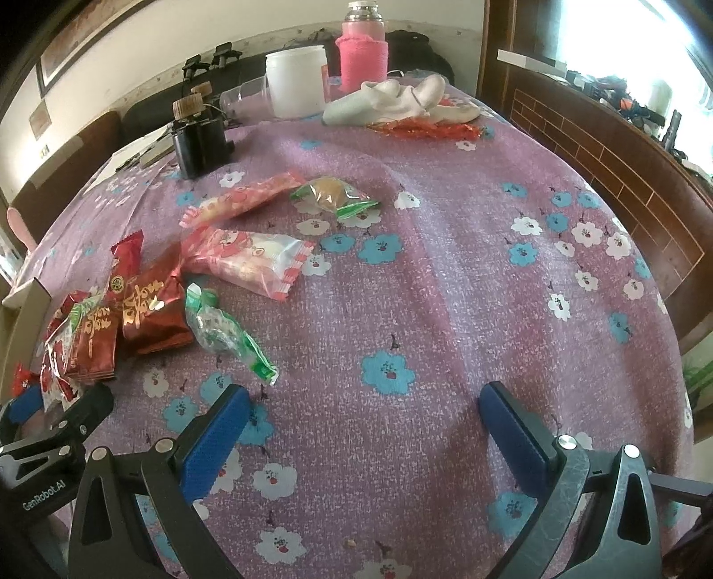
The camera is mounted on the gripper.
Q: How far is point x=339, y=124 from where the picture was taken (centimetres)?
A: Looks like 23.7 cm.
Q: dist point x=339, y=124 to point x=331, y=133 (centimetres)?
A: Looks like 2.1 cm.
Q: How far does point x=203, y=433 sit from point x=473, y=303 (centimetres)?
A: They're about 13.1 cm apart.
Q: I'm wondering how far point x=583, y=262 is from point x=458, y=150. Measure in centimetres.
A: It comes to 15.3 cm.
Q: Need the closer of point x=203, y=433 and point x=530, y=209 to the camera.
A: Point x=203, y=433 is closest.
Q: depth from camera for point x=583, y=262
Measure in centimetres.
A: Point x=583, y=262 sits about 14.7 cm away.
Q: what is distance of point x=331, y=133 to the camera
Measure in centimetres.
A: The camera is 22.9 cm from point x=331, y=133.
